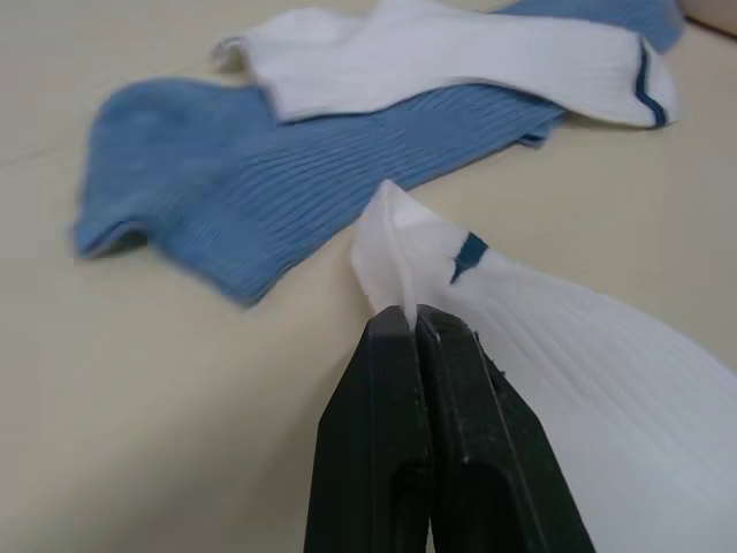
Point (560, 264) closer than 7 cm to the lens? True or false?
False.
Point (240, 50) closer than 30 cm to the lens? True or false?
True.
Point (291, 88) closer than 10 cm to the lens? True or false?
False.
Point (151, 85) closer than 7 cm to the lens? True or false?
False.
